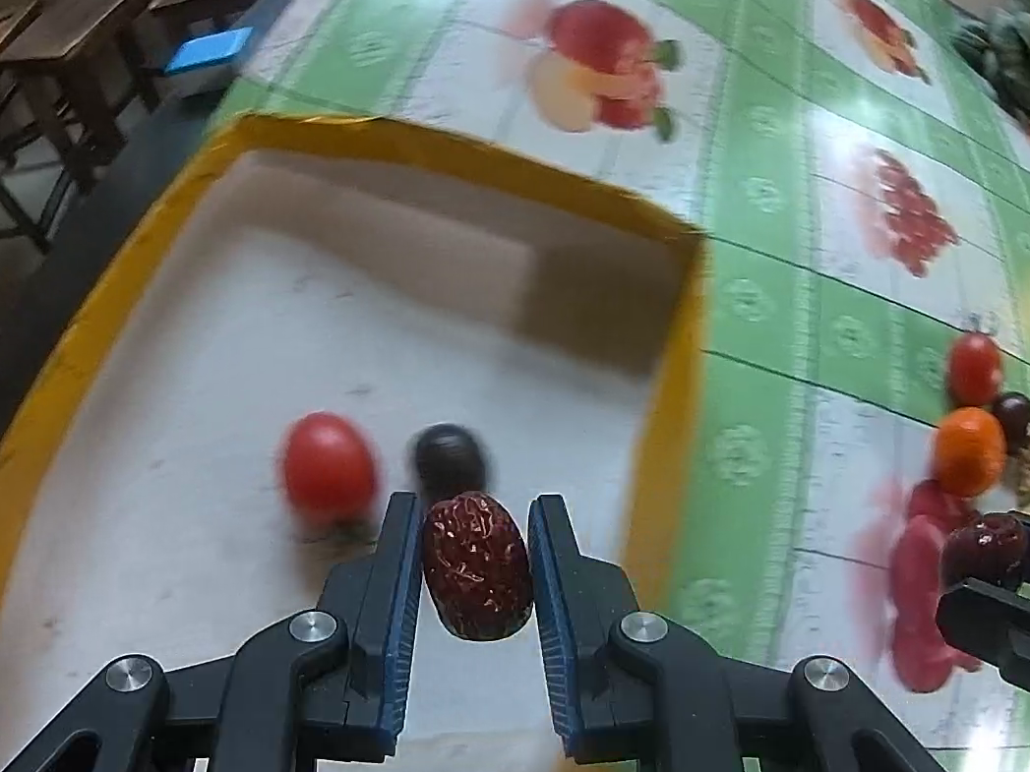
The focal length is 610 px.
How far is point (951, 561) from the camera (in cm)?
10.9
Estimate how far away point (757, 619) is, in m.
0.178
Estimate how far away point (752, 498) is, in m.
0.198
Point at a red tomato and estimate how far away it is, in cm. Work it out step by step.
Position in the image: (324, 463)
Endpoints: (319, 413), (336, 521)
Size in pixels = √((336 - 319)² + (521 - 413)²) = 109 px
Actual size ≈ 3.3 cm
Depth = focal length × actual size / size in pixels = 610 × 3.3 / 109 = 18.5 cm
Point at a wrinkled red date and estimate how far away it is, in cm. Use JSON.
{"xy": [471, 547], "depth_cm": 10.9}
